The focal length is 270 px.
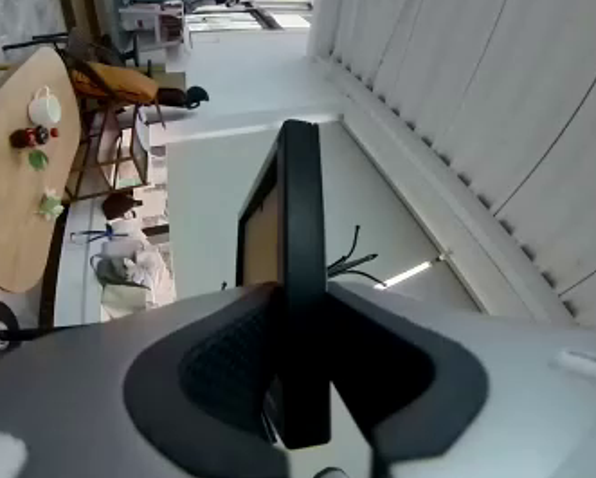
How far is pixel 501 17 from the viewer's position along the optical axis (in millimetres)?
1062

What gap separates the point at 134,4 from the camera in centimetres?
206.5

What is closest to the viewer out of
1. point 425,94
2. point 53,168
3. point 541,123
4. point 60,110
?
point 60,110

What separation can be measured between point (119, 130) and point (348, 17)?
2.657 metres

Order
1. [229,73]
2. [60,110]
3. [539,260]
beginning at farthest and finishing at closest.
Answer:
[229,73]
[539,260]
[60,110]

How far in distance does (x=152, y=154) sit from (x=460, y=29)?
8.910ft

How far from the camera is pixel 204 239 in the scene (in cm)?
179.5

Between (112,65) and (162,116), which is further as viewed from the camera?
(162,116)

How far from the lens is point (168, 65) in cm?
253.9

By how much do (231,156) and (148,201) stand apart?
0.858m

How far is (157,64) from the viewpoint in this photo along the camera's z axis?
2453 millimetres

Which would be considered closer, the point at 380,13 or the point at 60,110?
the point at 60,110

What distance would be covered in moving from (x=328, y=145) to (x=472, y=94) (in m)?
1.323

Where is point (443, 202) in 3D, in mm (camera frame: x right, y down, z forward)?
(1111, -229, 1940)

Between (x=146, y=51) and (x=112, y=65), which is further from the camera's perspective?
(x=146, y=51)

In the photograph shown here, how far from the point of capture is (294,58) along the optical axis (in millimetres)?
2970

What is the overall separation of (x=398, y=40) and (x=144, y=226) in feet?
8.513

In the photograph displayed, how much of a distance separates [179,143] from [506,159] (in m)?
2.592

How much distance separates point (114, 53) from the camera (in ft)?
4.477

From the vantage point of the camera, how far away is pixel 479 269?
172.6 centimetres

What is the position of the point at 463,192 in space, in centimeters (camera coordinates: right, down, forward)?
(126.5, -29.8, 188.7)

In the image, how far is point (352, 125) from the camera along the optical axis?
8.374ft

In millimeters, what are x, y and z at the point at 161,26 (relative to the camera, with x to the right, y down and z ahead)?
(-1635, -2329, 2293)
